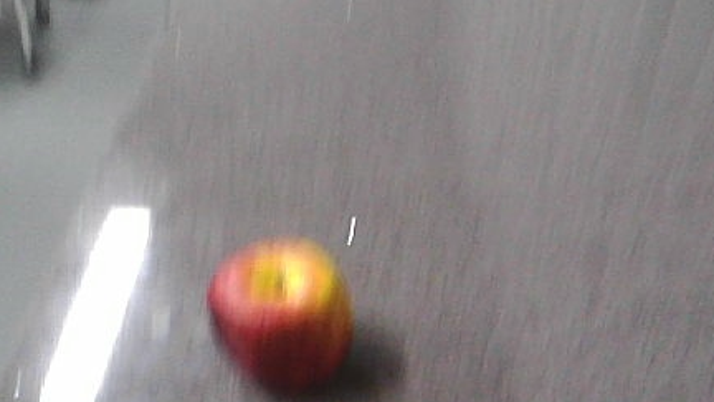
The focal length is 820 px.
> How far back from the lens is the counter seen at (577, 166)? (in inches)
approximately 23.6 in
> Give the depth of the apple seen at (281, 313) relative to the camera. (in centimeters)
approximately 39.6 cm
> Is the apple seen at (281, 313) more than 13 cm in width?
nope
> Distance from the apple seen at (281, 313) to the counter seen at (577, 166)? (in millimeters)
approximately 295 mm
